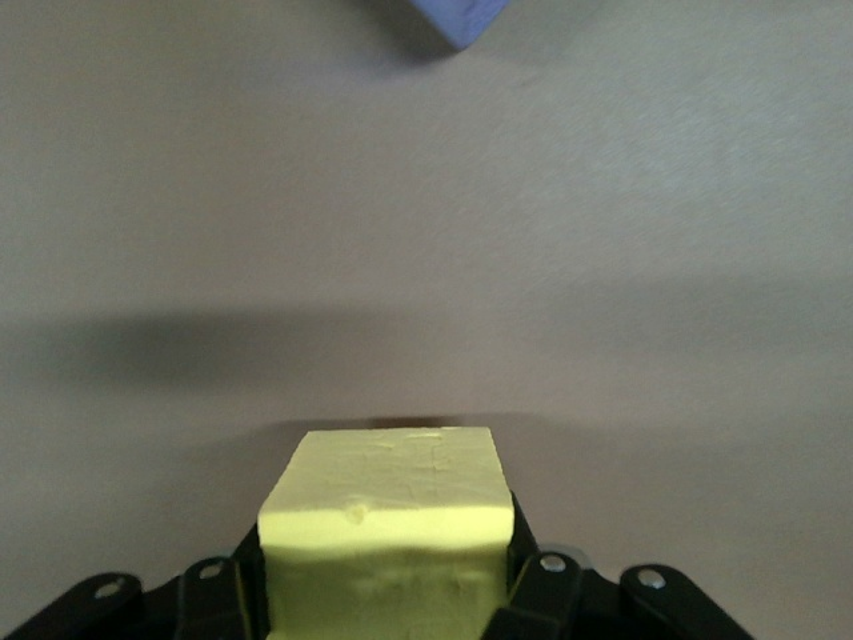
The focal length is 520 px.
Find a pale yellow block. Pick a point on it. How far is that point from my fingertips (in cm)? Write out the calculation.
Where the fingertips would meet: pixel (395, 510), depth ≈ 16.4 cm
Pale yellow block: pixel (387, 523), depth ≈ 12.2 cm
Ahead = object depth - fingertip depth = 12.2 - 16.4 = -4.2 cm
Right of the fingertips ≈ 0.1 cm
Down from the fingertips ≈ -1.2 cm
Straight-line distance = sqrt(ahead^2 + right^2 + down^2) = sqrt((-4.2)^2 + 0.1^2 + (-1.2)^2) = 4.4 cm
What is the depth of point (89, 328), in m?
0.206
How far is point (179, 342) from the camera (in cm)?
20.5
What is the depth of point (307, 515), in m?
0.122
